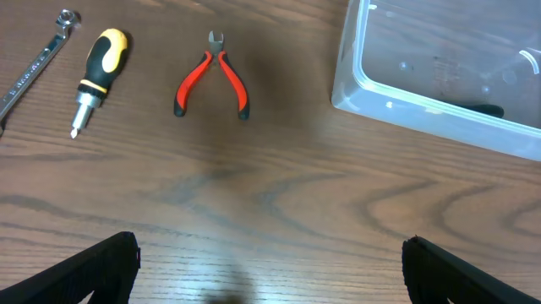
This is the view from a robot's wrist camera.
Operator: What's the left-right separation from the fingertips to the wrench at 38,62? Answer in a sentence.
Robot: Compared with the fingertips, the wrench at 38,62 sits off to the side by 24.5 centimeters left.
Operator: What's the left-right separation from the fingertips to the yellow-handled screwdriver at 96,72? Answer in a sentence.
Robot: Compared with the fingertips, the yellow-handled screwdriver at 96,72 sits off to the side by 17.6 centimeters left.
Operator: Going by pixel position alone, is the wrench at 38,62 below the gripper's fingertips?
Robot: No.
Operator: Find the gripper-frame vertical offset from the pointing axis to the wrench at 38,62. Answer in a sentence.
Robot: For the arm to point straight at the wrench at 38,62, its up/down shift in the tool frame is 3.1 centimeters up.
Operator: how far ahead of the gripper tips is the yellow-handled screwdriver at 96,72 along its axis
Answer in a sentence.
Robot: In the pointing direction, the distance still to close between the jaws and the yellow-handled screwdriver at 96,72 is 21.0 centimeters.
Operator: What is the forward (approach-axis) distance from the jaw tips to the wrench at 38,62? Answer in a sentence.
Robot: Along where the gripper points, the separation between its tips and the wrench at 38,62 is 22.6 centimeters.
